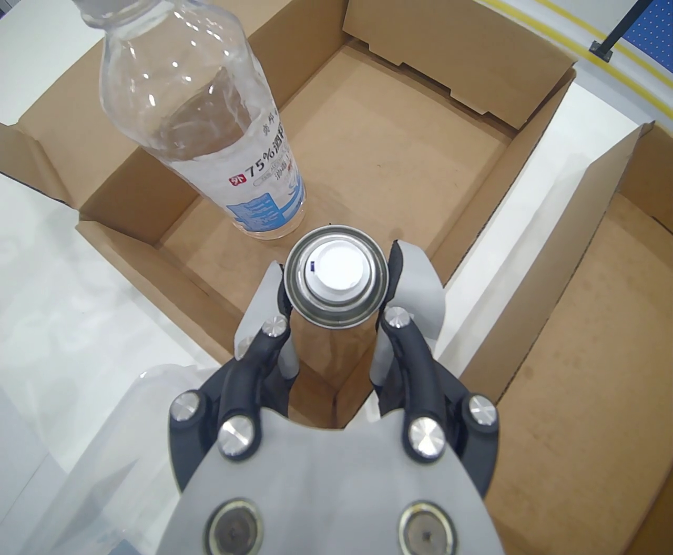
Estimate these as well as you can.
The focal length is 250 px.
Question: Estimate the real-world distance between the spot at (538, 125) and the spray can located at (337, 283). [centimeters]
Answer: 20.9

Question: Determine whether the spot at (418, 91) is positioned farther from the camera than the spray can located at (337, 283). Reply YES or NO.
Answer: YES

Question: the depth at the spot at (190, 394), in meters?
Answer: 0.070

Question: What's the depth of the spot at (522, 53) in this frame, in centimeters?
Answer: 18.5

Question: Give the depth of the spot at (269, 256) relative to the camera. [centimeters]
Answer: 21.3

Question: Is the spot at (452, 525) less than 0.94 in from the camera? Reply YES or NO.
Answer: NO

